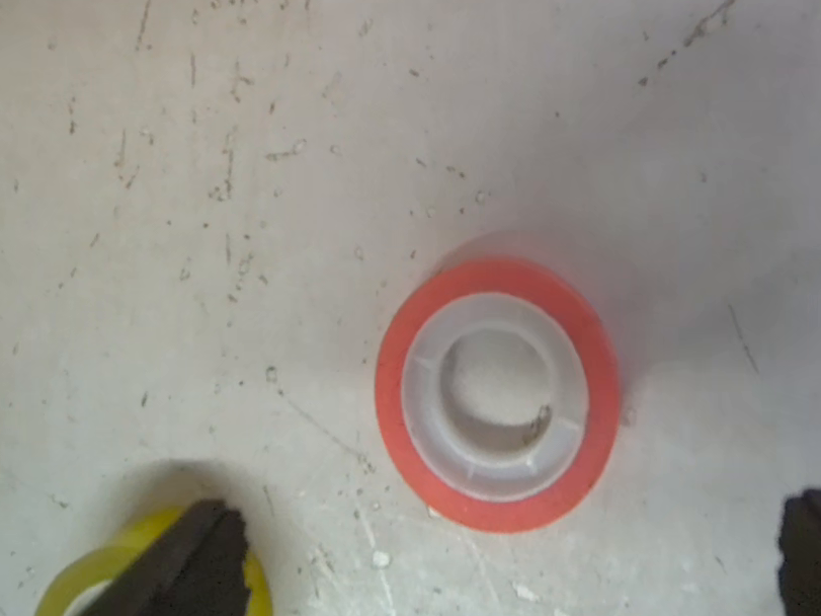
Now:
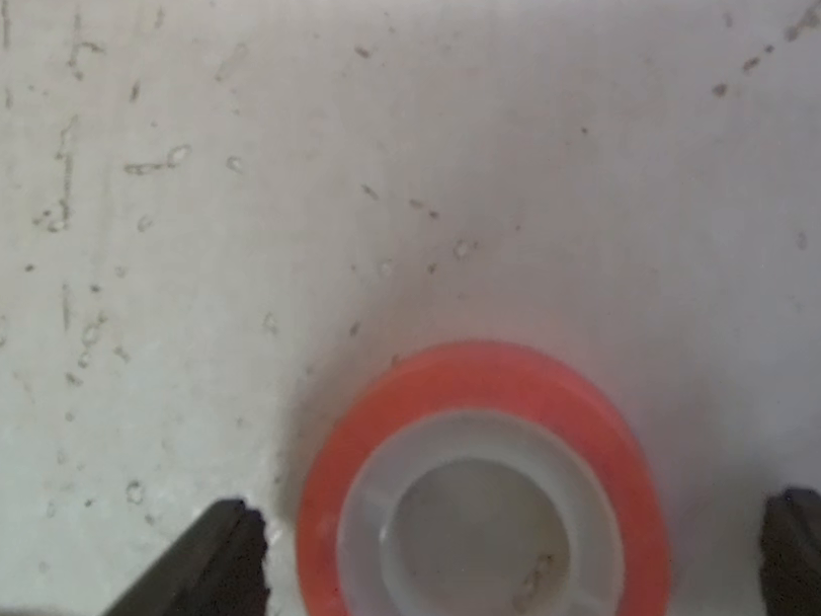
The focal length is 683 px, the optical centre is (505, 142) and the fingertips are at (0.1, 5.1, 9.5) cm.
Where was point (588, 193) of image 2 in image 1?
[561, 154]
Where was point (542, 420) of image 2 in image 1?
[530, 299]
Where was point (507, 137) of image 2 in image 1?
[507, 121]
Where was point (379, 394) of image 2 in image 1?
[424, 290]
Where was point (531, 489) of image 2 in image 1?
[527, 349]
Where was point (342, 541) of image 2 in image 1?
[404, 393]
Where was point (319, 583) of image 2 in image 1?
[391, 422]
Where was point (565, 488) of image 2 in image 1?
[547, 345]
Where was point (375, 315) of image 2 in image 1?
[425, 244]
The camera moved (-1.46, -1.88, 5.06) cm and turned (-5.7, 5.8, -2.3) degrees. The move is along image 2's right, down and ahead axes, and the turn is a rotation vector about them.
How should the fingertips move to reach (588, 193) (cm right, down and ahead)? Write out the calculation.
In image 1: (561, 154)
Lens distortion: small
Corrected for the turn = (561, 154) rotated by (5.7, -5.8, 2.3) degrees = (493, 87)
Disparity in y = 87 - 193 = -106 px
Pixels from centre = 87 - 142 = -55 px
Depth = (focal length × move down - pixels from centre × move ahead) / disparity = (683 × (-1.88) - (-55) × 5.06) / (-106) = (-1284.04 - (-278.3)) / (-106) = -1005.74 / (-106) = 9.5 cm
Right of the camera = (x - centre x) × depth / focal length = (588 - 505) × 9.5 / 683 = 1.2 cm
Down from the camera = (y - centre y) × depth / focal length = (193 - 142) × 9.5 / 683 = 0.7 cm
Offset = (right, down, depth) - fingertips = (1.2, 0.7, 9.5) - (0.1, 5.1, 9.5) = (1.1, -4.4, 0.0) cm
Between the fingers? no
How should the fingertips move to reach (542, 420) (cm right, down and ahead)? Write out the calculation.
In image 1: (530, 299)
Lens distortion: small
Corrected for the turn = (530, 299) rotated by (5.7, -5.8, 2.3) degrees = (456, 228)
Disparity in y = 228 - 420 = -192 px
Pixels from centre = 228 - 142 = 86 px
Depth = (focal length × move down - pixels from centre × move ahead) / disparity = (683 × (-1.88) - 86 × 5.06) / (-192) = (-1284.04 - 435.16) / (-192) = -1719.2 / (-192) = 9.0 cm
Right of the camera ≈ 0.5 cm
Down from the camera ≈ 3.4 cm
Offset = (right, down, depth) - fingertips = (0.5, 3.4, 9.0) - (0.1, 5.1, 9.5) = (0.4, -1.7, -0.5) cm
Between the fingers? maybe
